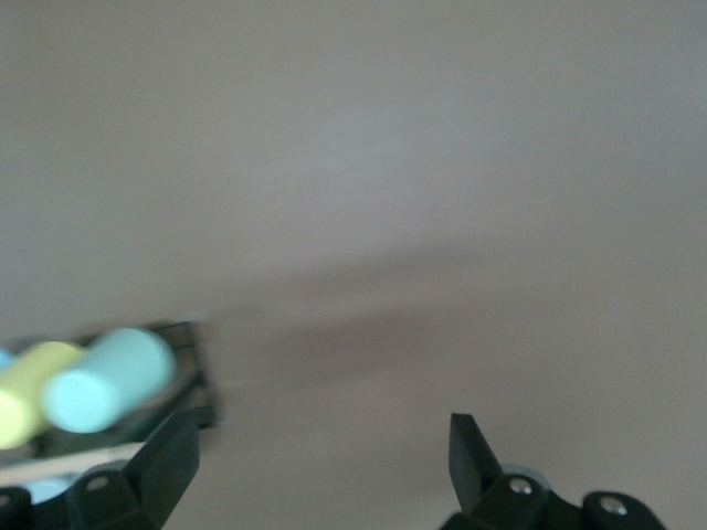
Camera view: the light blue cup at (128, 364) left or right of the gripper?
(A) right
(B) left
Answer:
B
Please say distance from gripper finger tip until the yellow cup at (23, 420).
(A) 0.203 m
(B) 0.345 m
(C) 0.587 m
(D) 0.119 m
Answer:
B
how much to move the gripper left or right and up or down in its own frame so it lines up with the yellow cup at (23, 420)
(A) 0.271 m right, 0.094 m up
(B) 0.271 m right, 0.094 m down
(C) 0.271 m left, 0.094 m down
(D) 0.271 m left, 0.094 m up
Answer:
C
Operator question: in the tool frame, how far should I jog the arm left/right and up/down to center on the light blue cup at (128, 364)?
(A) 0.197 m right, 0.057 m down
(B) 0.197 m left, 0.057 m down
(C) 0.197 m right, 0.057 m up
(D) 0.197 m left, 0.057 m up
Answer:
B
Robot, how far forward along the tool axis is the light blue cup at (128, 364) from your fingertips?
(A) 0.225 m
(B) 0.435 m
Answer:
A
